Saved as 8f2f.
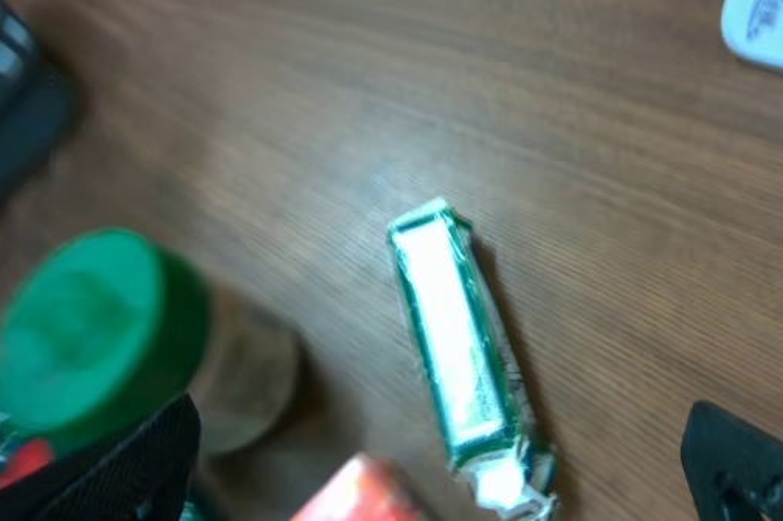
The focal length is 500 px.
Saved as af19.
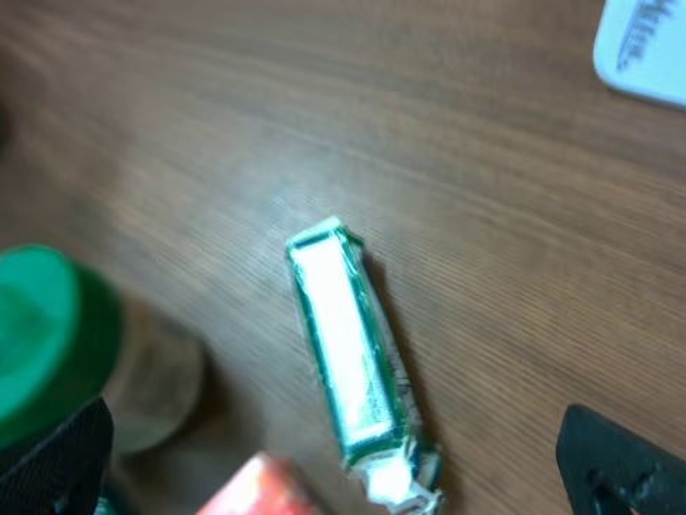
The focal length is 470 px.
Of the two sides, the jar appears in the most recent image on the left.
